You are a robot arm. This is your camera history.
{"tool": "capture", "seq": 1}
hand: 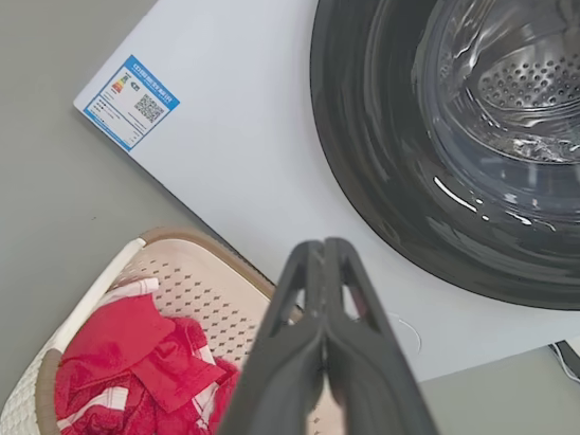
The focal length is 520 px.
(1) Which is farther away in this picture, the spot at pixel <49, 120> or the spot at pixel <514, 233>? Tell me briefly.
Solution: The spot at pixel <49, 120> is farther.
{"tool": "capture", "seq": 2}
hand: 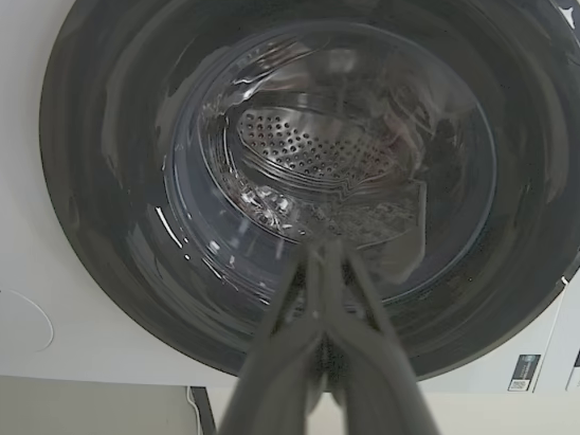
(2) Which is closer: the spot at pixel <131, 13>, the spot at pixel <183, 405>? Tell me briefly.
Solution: Going with the spot at pixel <131, 13>.
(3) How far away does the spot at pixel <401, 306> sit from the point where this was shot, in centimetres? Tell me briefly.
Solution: 55.4 cm.
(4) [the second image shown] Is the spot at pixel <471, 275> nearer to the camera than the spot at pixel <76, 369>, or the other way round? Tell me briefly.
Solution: The spot at pixel <471, 275> is the nearer one.
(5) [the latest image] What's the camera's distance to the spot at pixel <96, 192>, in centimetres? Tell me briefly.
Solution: Estimated at 49.9 cm.
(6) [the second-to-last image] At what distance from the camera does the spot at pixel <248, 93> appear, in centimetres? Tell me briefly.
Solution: Roughly 56.1 cm.
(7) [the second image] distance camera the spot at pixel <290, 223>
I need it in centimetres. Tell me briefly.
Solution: 58.5 cm from the camera.
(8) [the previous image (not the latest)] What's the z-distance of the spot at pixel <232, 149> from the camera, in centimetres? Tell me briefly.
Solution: Close to 61.3 cm.
